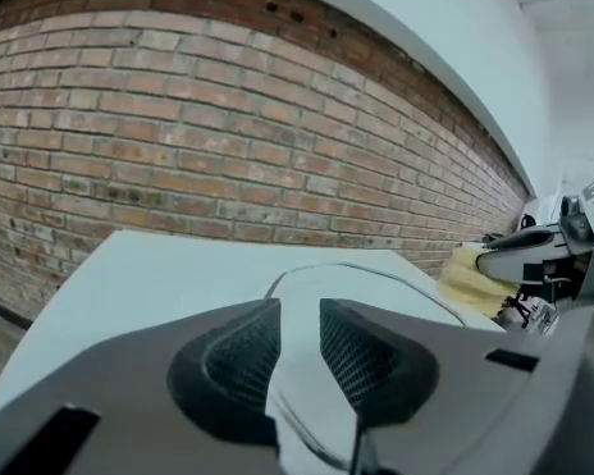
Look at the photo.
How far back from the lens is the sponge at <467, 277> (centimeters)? The sponge at <467, 277> sits about 18.6 cm away.
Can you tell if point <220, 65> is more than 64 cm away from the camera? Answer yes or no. no
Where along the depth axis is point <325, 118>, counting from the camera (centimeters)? Looks like 48.4 cm.
